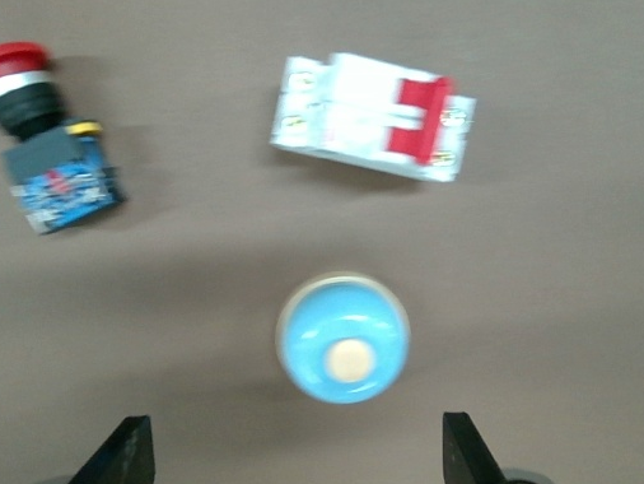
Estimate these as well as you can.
**Depth ordering question: the red push button at [33, 126] in front of the circuit breaker at [374, 116] relative to the camera? (Y/N)**
N

**Straight-line distance, the circuit breaker at [374, 116] to the red push button at [33, 126] in millimetres?**
approximately 146mm

**Which is nearest the camera out of the point at [477, 57] and the point at [334, 150]?**
the point at [334, 150]

**What depth does the camera see the point at [429, 131] at in millimetres?**
approximately 175mm

**Now find how far the point at [334, 150] is from the point at [304, 205]. In millimetres, please.**
approximately 69mm

**How much distance separates the camera from the point at [214, 52] in millimetres?**
approximately 234mm

**If I'm looking through this camera, how far away is the point at [600, 340] in millimetres?**
approximately 263mm

**What distance is the point at [186, 117] from the camera at in millimetres?**
approximately 237mm

